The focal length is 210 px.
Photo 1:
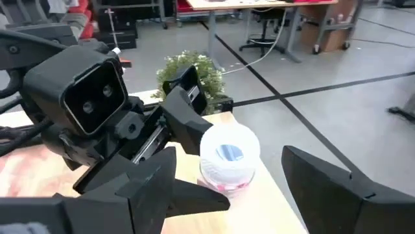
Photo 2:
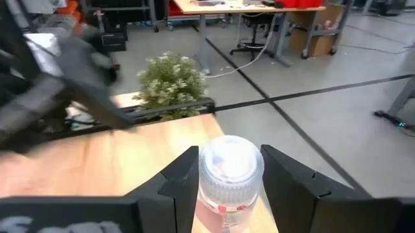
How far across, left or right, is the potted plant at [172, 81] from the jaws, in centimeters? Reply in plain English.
In the left-right direction, the potted plant at [172, 81] is displaced from the claw by 9.1 centimeters to the left.
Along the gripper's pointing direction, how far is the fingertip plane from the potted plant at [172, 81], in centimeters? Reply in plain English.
Counting only the direction the gripper points, the potted plant at [172, 81] is ahead of the jaw tips by 37.4 centimeters.
